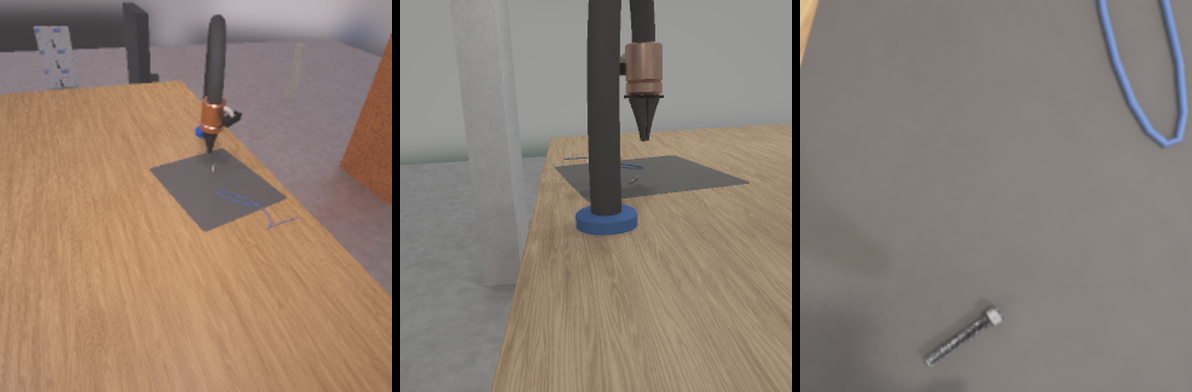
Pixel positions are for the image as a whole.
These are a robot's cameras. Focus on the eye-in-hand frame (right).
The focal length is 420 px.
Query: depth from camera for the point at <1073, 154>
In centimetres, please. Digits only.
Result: 20.5
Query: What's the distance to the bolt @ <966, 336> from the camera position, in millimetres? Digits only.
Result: 200
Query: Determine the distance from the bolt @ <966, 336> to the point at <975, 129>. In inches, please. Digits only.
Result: 4.0
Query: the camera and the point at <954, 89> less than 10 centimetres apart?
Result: no
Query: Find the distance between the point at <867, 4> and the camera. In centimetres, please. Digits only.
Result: 21.3
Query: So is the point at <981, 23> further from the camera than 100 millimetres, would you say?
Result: yes
